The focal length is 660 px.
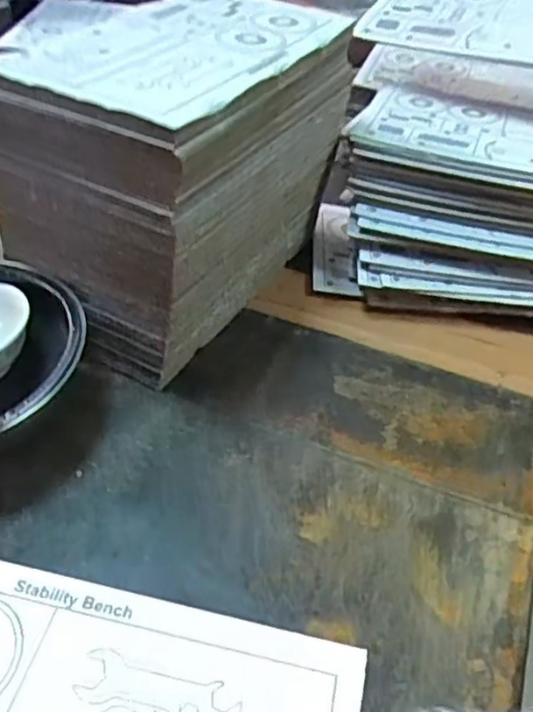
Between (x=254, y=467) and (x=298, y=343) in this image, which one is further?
(x=298, y=343)

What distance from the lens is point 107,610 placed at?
41.5 cm

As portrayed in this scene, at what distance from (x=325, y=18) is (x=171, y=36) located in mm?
191

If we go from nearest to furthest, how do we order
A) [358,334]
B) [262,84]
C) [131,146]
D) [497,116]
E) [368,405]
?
1. [131,146]
2. [262,84]
3. [368,405]
4. [358,334]
5. [497,116]

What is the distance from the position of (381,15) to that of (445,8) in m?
0.096

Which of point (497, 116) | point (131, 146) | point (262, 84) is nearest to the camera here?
point (131, 146)

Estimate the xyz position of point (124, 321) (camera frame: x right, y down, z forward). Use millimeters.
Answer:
(-148, -36, 691)

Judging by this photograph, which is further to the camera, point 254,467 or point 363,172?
point 363,172

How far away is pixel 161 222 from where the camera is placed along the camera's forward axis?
57.5 cm

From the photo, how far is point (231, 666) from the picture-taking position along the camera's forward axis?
1.298 ft

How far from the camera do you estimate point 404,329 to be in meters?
0.826

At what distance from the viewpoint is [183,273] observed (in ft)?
2.036

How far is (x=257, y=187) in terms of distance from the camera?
0.696 meters

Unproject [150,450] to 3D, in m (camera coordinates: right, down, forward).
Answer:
(-0.117, 0.095, 0.666)

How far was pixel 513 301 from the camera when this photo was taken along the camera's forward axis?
0.826 m

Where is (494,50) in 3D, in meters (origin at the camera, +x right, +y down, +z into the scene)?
(0.309, -0.413, 0.886)

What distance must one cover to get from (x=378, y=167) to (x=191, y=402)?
0.385 metres

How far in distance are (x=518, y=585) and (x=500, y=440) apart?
0.165 metres

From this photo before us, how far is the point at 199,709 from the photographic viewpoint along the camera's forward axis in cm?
37.9

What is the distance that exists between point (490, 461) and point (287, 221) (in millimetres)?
377

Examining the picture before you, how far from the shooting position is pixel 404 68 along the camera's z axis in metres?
1.178

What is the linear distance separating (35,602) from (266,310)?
0.497 m

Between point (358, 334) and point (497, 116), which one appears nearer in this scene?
point (358, 334)
